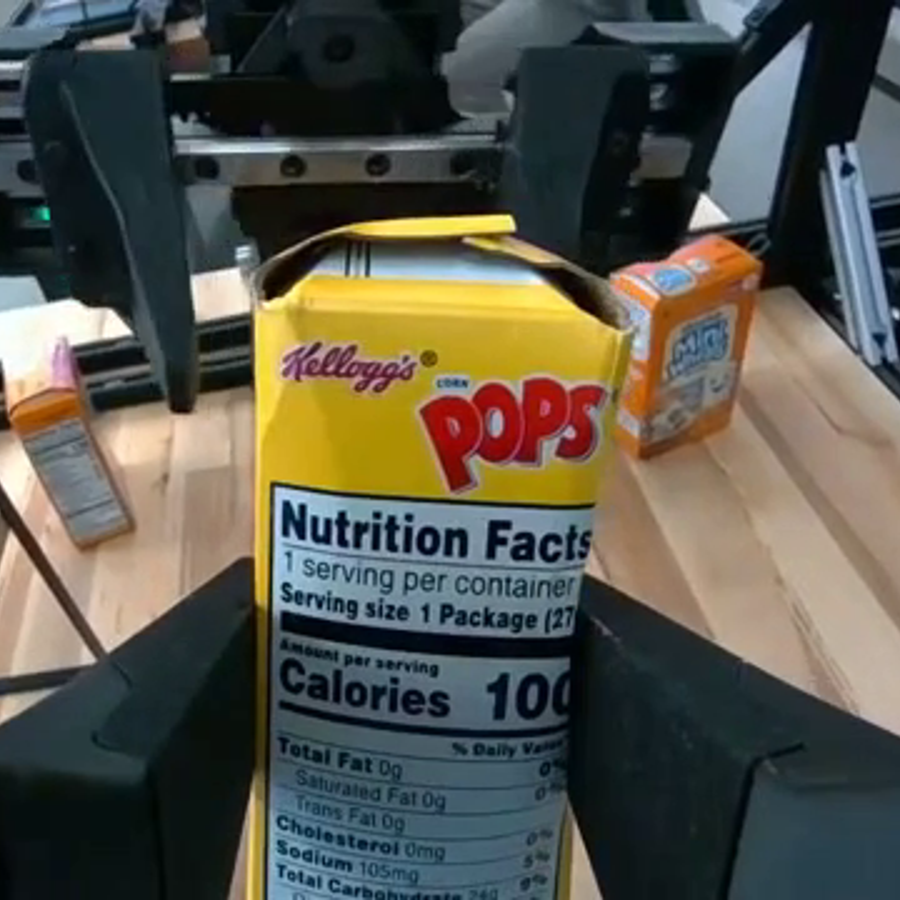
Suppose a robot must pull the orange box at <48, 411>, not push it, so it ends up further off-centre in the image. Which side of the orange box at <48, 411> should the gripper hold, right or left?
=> left
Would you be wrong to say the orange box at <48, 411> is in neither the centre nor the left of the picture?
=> yes
